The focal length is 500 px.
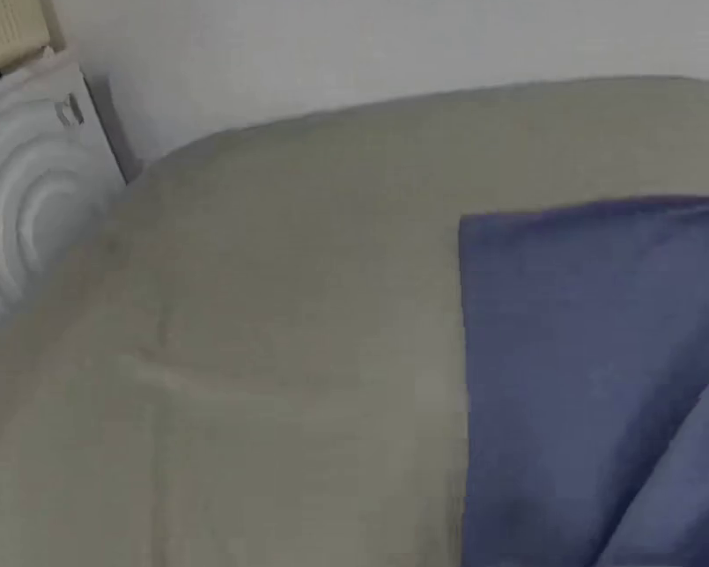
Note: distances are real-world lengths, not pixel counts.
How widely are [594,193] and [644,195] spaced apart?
0.153ft

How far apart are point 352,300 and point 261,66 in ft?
3.307

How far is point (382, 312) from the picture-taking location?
349mm

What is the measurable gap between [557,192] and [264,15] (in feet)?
3.162

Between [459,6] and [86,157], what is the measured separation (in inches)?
34.29

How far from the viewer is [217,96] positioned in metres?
1.243

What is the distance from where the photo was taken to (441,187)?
0.485m

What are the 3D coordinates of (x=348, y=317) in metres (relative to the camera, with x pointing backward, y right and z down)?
(-0.355, -0.005, 0.023)

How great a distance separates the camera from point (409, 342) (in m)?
0.317

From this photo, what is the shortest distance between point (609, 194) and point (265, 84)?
1.004m

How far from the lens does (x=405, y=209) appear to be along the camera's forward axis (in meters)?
0.464

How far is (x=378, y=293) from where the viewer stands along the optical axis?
367 mm

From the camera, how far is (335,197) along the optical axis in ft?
1.723

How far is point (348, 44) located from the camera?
1.114 metres

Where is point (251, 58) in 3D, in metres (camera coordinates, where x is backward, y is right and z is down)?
(-1.173, -0.275, -0.550)

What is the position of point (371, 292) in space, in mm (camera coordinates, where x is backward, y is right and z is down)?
(-371, 12, 7)

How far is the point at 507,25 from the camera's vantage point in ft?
3.312

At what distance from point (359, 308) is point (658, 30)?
105.1cm
